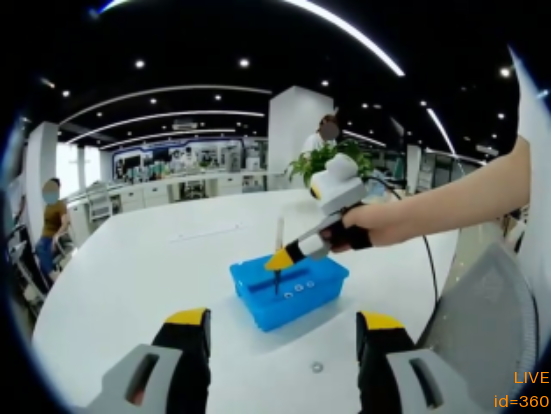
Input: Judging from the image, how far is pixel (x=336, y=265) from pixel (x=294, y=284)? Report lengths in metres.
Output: 0.087
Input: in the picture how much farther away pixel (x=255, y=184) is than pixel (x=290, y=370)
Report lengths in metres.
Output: 3.893
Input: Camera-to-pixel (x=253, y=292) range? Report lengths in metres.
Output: 0.302
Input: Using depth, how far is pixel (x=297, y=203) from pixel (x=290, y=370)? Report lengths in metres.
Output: 0.828
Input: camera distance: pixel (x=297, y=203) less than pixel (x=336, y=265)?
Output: no
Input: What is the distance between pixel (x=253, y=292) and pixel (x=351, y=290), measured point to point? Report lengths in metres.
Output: 0.183
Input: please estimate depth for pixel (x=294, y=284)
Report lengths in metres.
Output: 0.331
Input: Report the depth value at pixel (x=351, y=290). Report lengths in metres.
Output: 0.314
